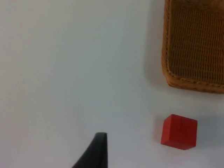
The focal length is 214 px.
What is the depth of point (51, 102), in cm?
42.9
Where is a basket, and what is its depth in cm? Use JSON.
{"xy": [192, 45], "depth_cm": 51.1}
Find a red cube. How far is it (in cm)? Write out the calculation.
Pixel: (178, 132)
Opposite edges: (162, 128), (196, 135)
Size in the image = sqrt((196 - 162)^2 + (135 - 128)^2) = 35 px
Real size ≈ 6.4 cm
Depth = focal length * real size / size in the image = 214 * 6.4 / 35 = 39.1 cm
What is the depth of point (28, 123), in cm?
40.8
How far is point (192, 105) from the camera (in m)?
0.457
